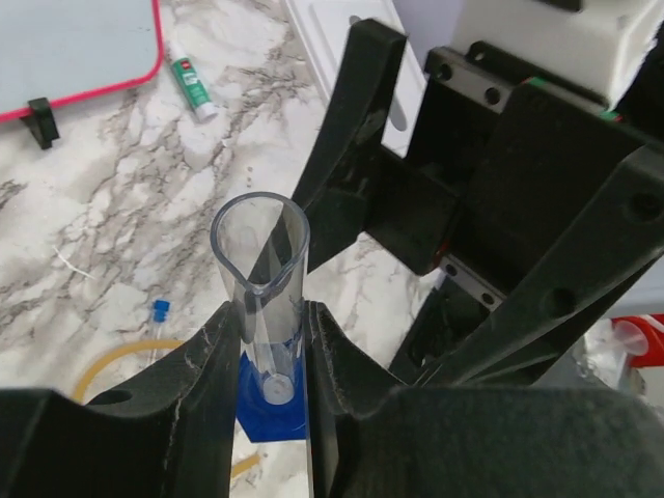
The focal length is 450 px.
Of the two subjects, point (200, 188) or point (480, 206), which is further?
point (200, 188)

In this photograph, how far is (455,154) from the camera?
183 mm

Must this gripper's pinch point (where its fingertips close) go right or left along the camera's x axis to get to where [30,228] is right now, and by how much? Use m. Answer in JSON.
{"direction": "left", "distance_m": 0.210}

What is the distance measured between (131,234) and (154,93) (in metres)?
0.14

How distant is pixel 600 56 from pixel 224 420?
0.467 feet

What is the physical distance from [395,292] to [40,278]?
38.7cm

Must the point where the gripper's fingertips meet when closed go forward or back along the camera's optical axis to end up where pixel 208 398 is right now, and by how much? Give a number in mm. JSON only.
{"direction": "back", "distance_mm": 69}

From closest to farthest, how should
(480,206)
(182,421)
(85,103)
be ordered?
(182,421) < (480,206) < (85,103)

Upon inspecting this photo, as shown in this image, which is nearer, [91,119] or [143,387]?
[143,387]

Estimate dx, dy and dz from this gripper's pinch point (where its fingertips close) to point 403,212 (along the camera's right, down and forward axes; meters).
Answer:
(0.050, -0.037, 0.054)

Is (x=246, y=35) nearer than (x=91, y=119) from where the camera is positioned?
No

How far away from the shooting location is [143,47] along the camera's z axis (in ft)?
1.19

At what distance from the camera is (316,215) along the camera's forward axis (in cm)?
18.0

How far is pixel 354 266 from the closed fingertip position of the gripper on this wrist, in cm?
38.4

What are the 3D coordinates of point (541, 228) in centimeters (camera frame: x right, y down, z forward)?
(7.0, -0.7, 15.7)

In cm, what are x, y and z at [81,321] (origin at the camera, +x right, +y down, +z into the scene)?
(-19.3, 5.6, 33.0)

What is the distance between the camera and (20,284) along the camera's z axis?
0.31 meters

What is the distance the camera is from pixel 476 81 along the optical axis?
0.16 metres

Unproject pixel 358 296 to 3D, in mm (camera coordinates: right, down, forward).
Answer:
(29, 55, 524)

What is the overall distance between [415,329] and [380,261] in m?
0.10

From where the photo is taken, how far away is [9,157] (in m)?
0.32

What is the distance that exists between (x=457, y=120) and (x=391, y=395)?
158 millimetres

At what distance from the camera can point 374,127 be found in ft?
0.56

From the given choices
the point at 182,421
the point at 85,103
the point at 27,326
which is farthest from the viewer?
the point at 85,103

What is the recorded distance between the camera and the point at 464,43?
16.2 cm

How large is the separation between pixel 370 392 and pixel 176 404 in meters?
0.03

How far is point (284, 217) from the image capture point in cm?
11.0
